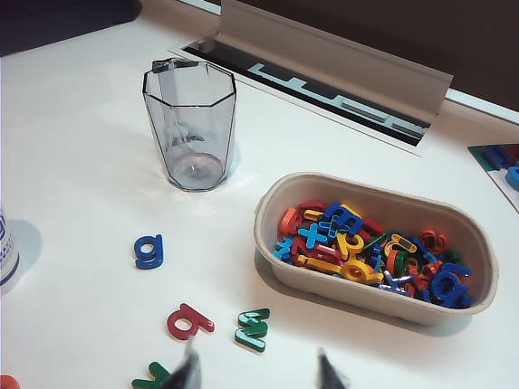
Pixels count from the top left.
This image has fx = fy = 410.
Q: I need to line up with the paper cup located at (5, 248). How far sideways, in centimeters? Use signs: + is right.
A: -20.2
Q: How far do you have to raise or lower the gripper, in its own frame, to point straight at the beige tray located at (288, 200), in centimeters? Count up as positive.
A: -11.1
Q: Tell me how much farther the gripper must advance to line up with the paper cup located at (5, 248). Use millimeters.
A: 169
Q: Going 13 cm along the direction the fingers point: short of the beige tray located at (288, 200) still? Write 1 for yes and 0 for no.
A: 1
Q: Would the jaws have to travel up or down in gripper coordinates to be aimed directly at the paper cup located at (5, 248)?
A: down
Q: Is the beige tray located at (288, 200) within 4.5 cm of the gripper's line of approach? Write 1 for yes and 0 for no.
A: 0
